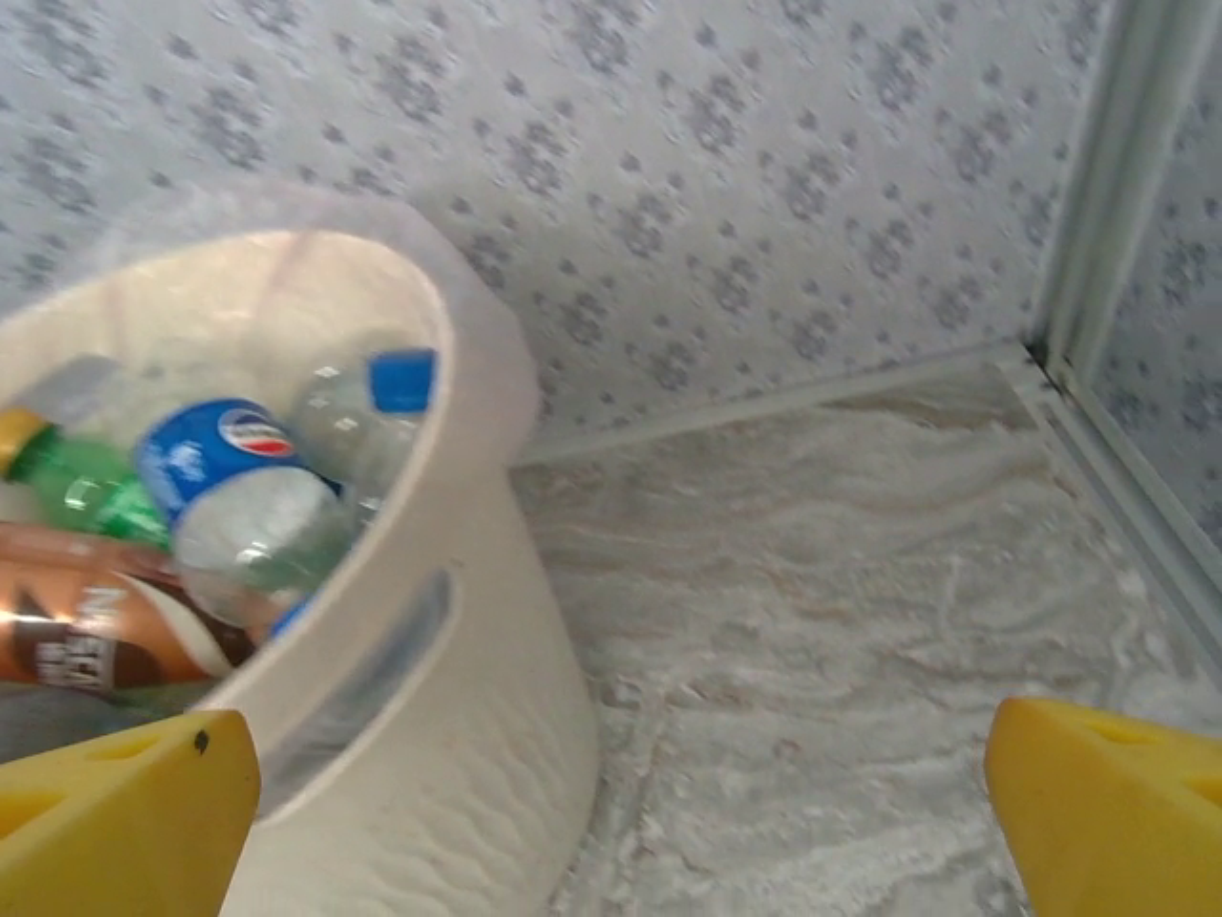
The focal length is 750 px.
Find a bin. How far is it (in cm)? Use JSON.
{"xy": [417, 711], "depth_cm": 22.9}
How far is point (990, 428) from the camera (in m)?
0.543
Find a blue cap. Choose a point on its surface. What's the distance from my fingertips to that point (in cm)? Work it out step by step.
Where the fingertips would meet: at (622, 741), depth ≈ 9.3 cm
Blue cap: at (401, 373), depth ≈ 26.8 cm
Forward = object depth - fingertip depth = 26.8 - 9.3 = 17.5 cm
Right of the fingertips ≈ -7.7 cm
Down from the fingertips ≈ -6.6 cm
Straight-line distance = √(forward² + right² + down²) = √(17.5² + (-7.7)² + (-6.6)²) = 20.2 cm
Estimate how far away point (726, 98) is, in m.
0.460
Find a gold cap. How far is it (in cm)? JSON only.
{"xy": [23, 425], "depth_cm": 32.1}
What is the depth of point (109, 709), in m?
0.284
